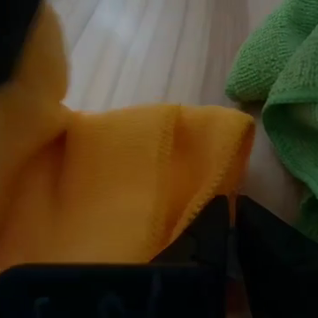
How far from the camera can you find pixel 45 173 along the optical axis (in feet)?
0.421

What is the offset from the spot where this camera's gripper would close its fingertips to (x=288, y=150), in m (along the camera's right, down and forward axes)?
(0.024, -0.024, 0.006)

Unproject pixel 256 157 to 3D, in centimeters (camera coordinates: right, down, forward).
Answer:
(4.6, -0.1, 12.9)

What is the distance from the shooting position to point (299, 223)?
0.332 ft

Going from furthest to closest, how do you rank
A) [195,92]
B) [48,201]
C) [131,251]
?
[195,92] > [48,201] > [131,251]

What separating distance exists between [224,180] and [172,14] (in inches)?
6.85

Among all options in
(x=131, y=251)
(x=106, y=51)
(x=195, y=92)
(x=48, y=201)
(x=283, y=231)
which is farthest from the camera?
(x=106, y=51)

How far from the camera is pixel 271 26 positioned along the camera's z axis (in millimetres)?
135

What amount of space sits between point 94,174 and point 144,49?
12.6 cm

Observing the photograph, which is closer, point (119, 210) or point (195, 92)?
point (119, 210)

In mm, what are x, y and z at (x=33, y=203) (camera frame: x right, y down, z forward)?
(-48, 18, 122)

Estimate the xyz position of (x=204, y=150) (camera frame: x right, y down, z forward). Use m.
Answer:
(0.018, -0.003, 0.112)

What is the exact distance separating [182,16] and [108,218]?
17.5 centimetres

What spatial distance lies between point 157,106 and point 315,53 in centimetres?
6.7

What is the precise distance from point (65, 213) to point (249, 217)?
0.075m

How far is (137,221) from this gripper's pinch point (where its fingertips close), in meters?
0.037

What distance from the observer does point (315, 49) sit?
0.313ft

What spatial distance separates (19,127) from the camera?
0.107m

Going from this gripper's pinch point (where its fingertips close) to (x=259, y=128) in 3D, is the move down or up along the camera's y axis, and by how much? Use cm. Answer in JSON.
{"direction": "up", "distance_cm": 3.5}

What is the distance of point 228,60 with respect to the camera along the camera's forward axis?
0.174 meters

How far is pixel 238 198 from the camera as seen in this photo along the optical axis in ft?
0.320

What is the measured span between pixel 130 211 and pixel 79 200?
2.4 centimetres

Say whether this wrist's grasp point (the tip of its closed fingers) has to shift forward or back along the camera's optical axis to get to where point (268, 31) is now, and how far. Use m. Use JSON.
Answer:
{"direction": "forward", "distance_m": 0.028}

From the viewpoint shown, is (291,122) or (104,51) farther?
(104,51)

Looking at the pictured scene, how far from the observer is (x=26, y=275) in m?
0.036

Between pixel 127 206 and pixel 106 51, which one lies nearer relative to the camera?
pixel 127 206

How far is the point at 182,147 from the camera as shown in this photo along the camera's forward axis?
12.1cm
